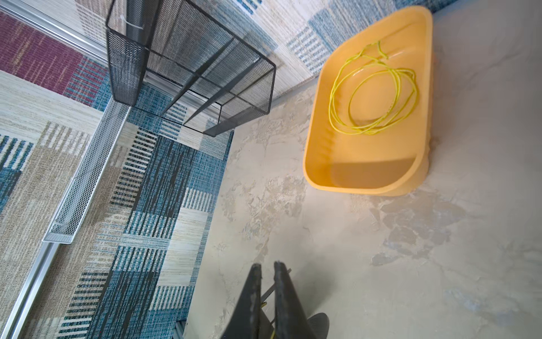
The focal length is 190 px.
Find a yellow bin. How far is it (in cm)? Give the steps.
Position in the image: (379, 164)
Edges: (315, 95), (431, 102)
Span in pixels = √((431 − 315)² + (102 − 95)²) = 116 px
Actual span ≈ 17.6 cm
Depth = focal length × actual span ÷ span in pixels = 190 × 17.6 ÷ 116 = 28.8 cm
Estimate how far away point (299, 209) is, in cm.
38.6
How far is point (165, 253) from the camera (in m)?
0.670
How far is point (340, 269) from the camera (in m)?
0.287
